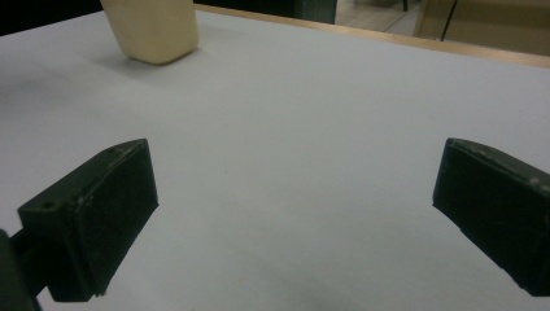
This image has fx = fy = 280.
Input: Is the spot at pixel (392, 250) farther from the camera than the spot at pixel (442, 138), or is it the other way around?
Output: spot at pixel (442, 138)
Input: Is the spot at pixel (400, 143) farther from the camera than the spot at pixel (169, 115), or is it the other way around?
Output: spot at pixel (169, 115)
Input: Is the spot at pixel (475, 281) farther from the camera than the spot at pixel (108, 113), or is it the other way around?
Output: spot at pixel (108, 113)
